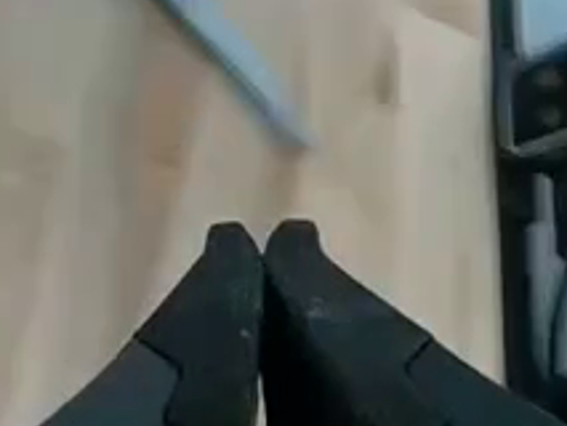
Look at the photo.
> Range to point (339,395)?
2.8 inches
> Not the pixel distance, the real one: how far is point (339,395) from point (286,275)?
0.9 inches
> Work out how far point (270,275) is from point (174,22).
9.5 inches
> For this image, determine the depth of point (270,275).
3.6 inches
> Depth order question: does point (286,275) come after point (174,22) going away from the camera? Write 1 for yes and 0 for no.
0
